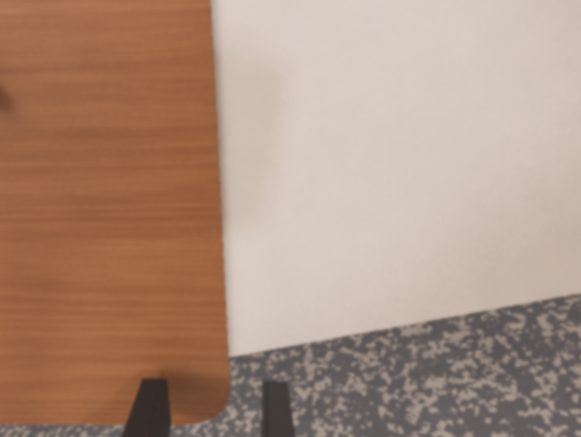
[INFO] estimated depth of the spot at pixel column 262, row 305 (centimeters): 11.5
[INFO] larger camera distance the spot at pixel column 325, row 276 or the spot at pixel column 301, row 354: spot at pixel column 301, row 354
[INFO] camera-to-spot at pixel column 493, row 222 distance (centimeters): 10.7
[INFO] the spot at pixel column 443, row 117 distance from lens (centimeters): 9.5
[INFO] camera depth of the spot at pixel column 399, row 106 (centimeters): 9.4
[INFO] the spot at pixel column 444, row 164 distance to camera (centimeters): 10.0
